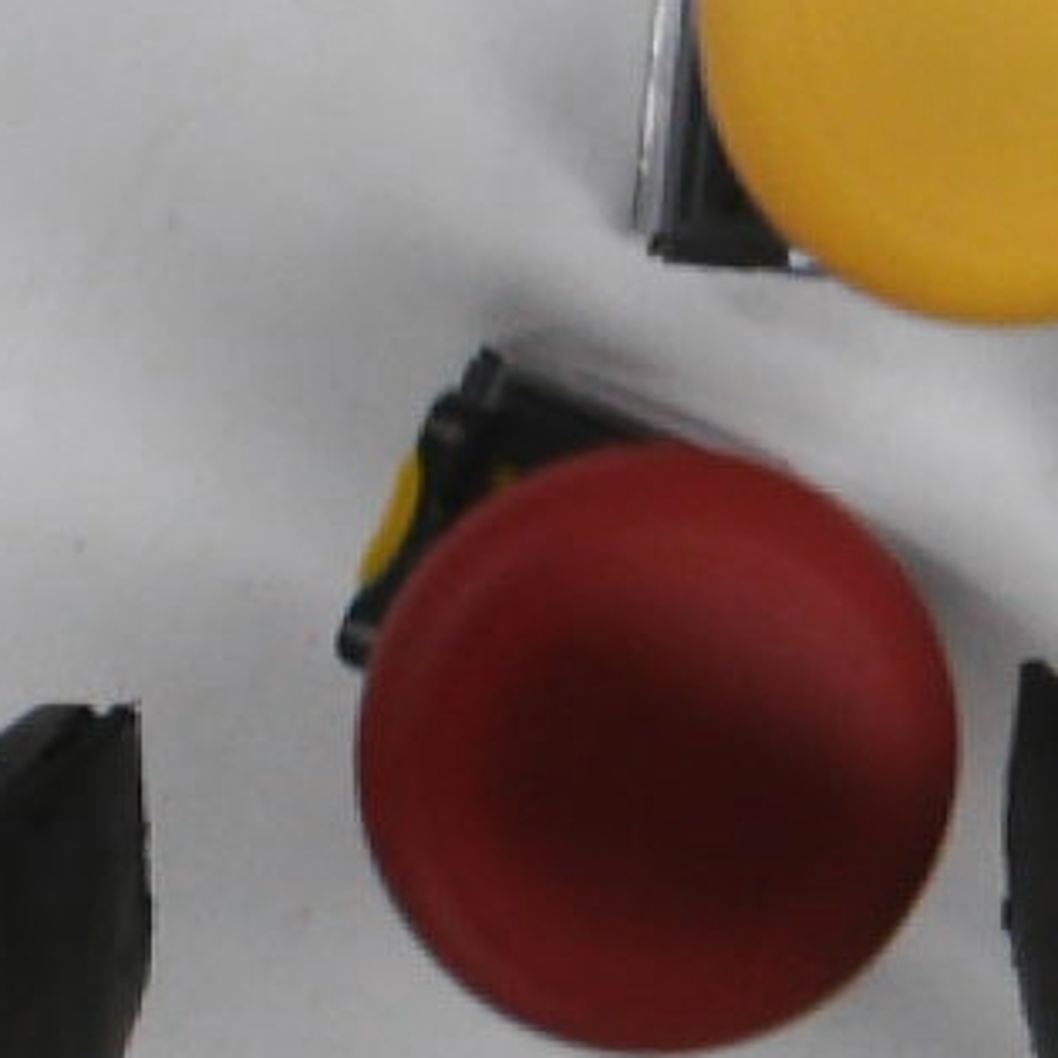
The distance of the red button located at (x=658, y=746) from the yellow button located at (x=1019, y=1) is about 0.05 m.
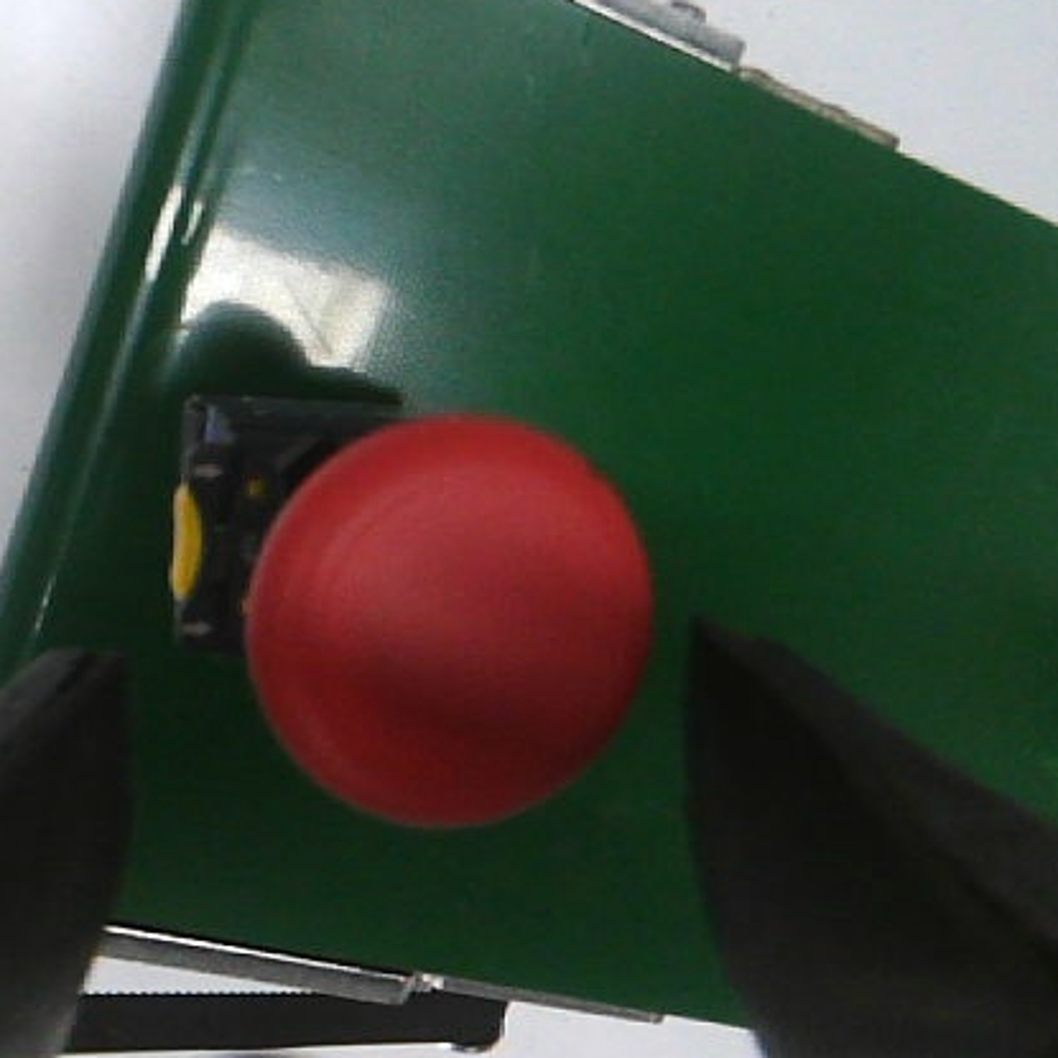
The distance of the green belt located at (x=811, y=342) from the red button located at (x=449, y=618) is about 0.11 m.
